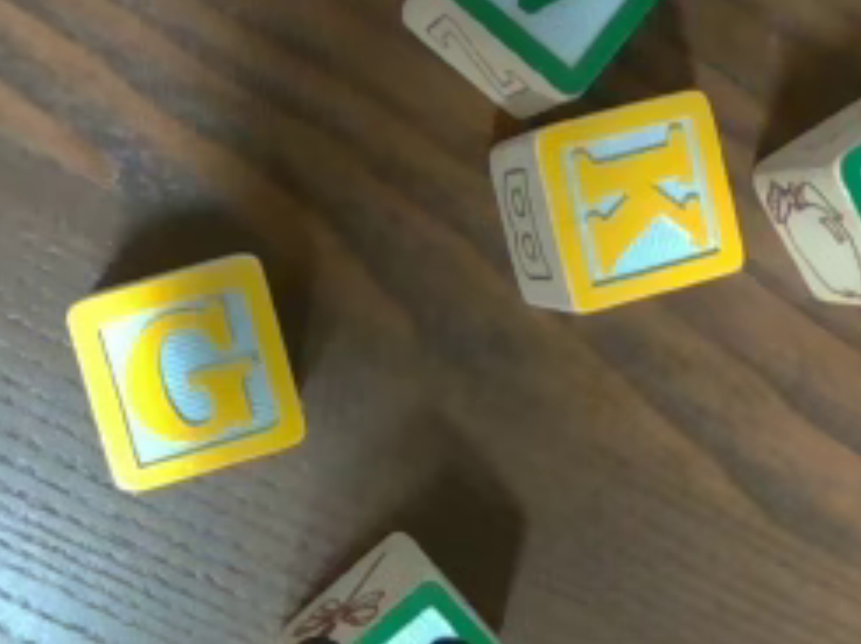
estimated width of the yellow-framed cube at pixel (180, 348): 1.1 inches
